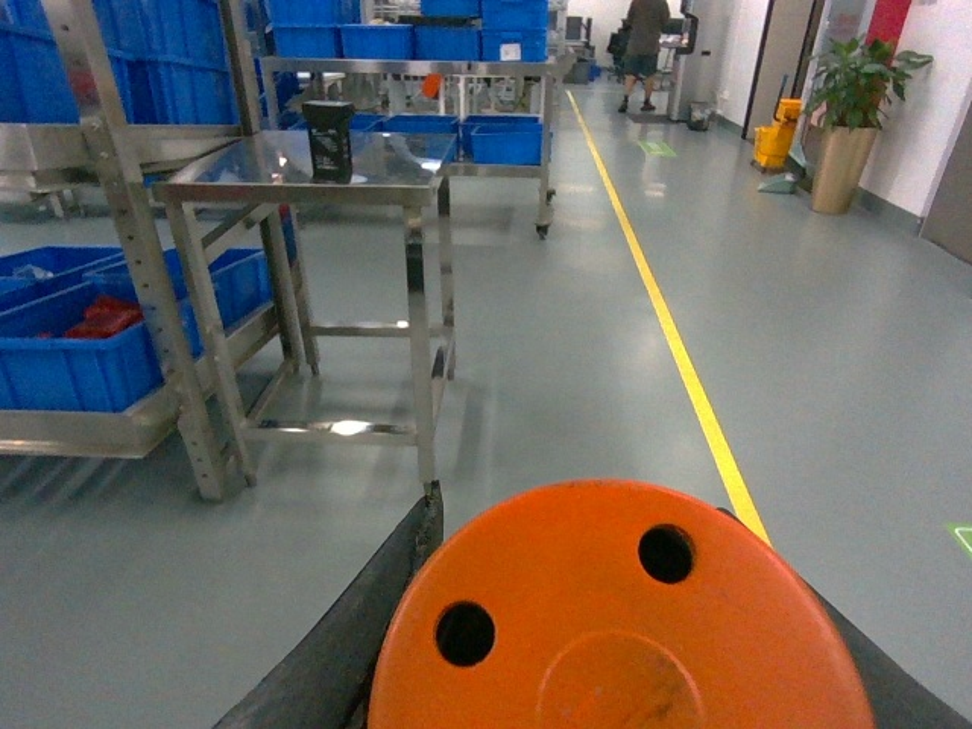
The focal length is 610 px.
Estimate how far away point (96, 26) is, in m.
1.017
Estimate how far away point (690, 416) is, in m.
1.932
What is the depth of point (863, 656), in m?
0.068
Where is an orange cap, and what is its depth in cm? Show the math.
Pixel: (623, 623)
Opposite edges: (400, 604), (820, 604)
Size in the image = 820 - 400 = 420 px
True size ≈ 4.9 cm
Distance = focal length · true size / size in the image = 610 · 4.9 / 420 = 7.1 cm
